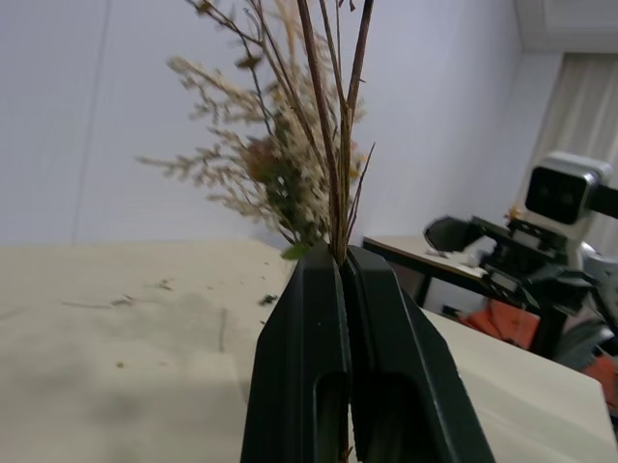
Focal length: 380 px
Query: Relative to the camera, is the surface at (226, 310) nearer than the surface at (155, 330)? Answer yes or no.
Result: no
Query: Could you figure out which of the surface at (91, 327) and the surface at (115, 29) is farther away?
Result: Of the surface at (91, 327) and the surface at (115, 29), the camera is farther from the surface at (115, 29).
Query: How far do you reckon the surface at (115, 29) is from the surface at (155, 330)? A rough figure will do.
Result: Taking depth into account, the surface at (115, 29) and the surface at (155, 330) are 48 cm apart.
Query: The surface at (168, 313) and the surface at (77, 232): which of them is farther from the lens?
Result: In terms of distance to the camera, between the surface at (168, 313) and the surface at (77, 232) the larger belongs to the surface at (77, 232).
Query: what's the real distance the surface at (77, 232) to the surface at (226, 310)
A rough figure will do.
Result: The distance from the surface at (77, 232) to the surface at (226, 310) is 32 cm.
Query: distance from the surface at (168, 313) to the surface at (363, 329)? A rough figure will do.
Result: In the real scene, the surface at (168, 313) and the surface at (363, 329) are separated by 49 cm, point to point.
